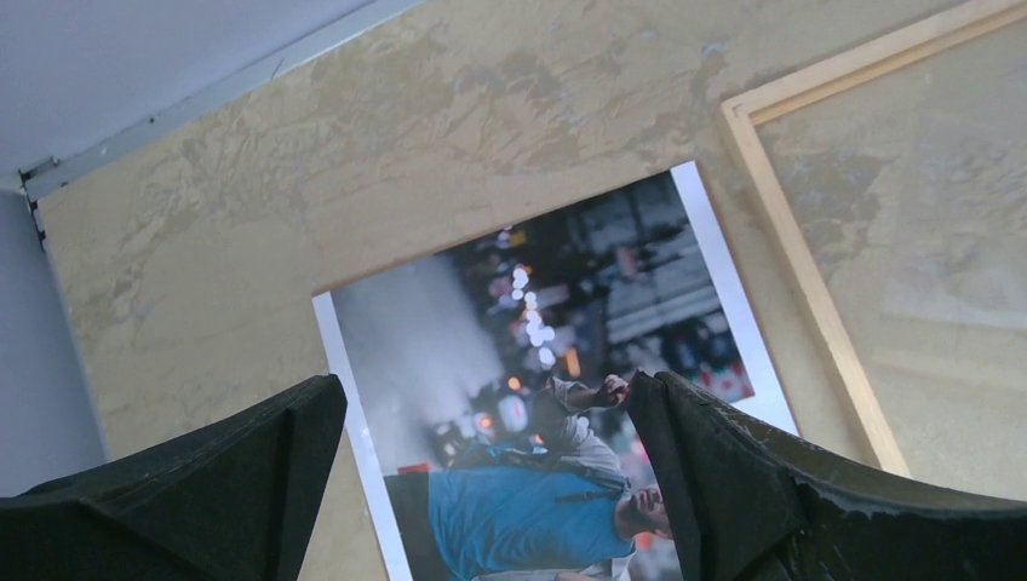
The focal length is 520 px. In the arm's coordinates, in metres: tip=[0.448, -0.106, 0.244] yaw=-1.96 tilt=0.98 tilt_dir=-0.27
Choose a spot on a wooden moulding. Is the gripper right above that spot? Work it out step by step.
Wooden moulding: pixel (768, 103)
Spot straight below the gripper: (560, 374)
Error right in the image ≈ 0.148 m
Error up in the image ≈ 0.189 m
Image right, in the arm's axes = (cos(yaw), sin(yaw)) = (cos(-1.96), sin(-1.96)) = (-0.379, -0.925)
Image up, in the arm's axes = (-sin(yaw), cos(yaw)) = (0.925, -0.379)
Move = error right × image right + error up × image up = 0.148 × (-0.379, -0.925) + 0.189 × (0.925, -0.379) = (0.119, -0.209) m
New position = tip + move = (0.448, -0.106) + (0.119, -0.209) = (0.567, -0.315) m
Length of the move = √(0.119² + (-0.209)²) = 0.241 m
Lined up (within 0.02 m)? 0.241 ≥ 0.02, so no
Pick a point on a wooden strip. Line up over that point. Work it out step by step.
Wooden strip: pixel (832, 339)
Spot straight below the gripper: (560, 374)
Error right in the image ≈ 0.180 m
Error up in the image ≈ 0.023 m
Image right, in the arm's axes = (cos(yaw), sin(yaw)) = (cos(-1.96), sin(-1.96)) = (-0.379, -0.925)
Image up, in the arm's axes = (-sin(yaw), cos(yaw)) = (0.925, -0.379)
Move = error right × image right + error up × image up = 0.180 × (-0.379, -0.925) + 0.023 × (0.925, -0.379) = (-0.047, -0.175) m
New position = tip + move = (0.448, -0.106) + (-0.047, -0.175) = (0.401, -0.281) m
Length of the move = √((-0.047)² + (-0.175)²) = 0.181 m
Already lined up (within 0.02 m)? 0.181 ≥ 0.02, so no
